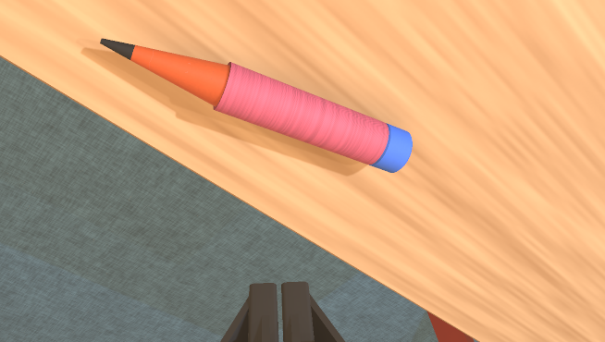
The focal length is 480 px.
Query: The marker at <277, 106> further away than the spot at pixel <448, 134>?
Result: No
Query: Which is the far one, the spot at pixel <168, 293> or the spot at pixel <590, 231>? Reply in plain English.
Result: The spot at pixel <168, 293>.
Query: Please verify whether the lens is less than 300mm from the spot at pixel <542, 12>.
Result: Yes
